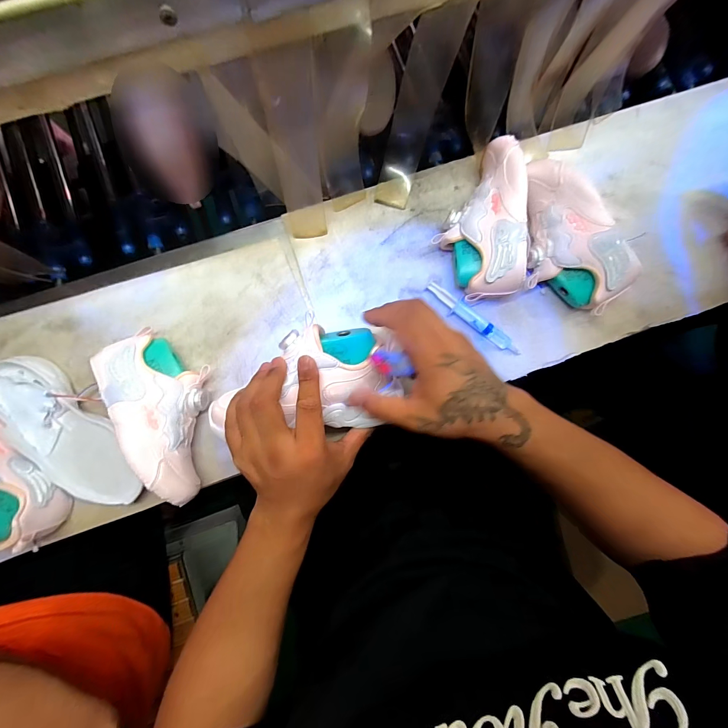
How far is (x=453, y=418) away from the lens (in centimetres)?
28.0

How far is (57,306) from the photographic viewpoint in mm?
407

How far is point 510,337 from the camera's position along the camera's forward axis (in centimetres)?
41.5

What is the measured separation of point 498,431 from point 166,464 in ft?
1.06

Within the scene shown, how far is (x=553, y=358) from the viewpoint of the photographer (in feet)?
1.38

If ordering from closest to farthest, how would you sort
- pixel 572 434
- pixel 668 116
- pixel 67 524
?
pixel 572 434
pixel 67 524
pixel 668 116

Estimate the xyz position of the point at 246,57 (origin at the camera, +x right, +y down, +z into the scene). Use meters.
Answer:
(-0.084, -0.221, 0.238)

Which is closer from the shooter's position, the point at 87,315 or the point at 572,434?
the point at 572,434

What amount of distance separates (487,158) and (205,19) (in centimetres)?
30.5

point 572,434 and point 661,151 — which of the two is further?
point 661,151

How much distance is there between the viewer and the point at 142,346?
1.182 ft

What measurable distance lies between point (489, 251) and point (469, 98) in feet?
0.54

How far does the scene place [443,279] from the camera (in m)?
0.42

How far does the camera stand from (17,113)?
23.0cm

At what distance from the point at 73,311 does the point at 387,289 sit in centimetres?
38.9

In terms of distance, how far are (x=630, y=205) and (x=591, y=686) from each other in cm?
51.4

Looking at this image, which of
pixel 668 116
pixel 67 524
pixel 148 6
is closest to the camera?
pixel 148 6

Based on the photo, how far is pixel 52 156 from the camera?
0.46m

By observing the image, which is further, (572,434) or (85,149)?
(85,149)

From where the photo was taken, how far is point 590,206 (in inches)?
14.23

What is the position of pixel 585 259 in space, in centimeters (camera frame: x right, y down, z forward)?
(25.0, -11.8, 37.2)

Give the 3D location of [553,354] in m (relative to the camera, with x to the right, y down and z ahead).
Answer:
(0.244, -0.013, 0.423)

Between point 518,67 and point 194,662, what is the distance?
64.4 cm
